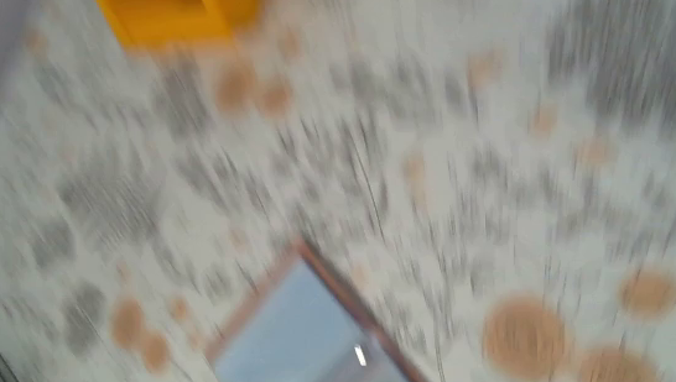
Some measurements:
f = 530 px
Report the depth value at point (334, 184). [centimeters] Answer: around 32.4 cm
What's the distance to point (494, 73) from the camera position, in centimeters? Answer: around 28.7 cm
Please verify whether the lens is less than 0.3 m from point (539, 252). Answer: yep
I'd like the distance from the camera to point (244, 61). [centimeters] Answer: around 39.3 cm
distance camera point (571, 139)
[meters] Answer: around 0.259 m
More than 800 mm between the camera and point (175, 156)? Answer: nope
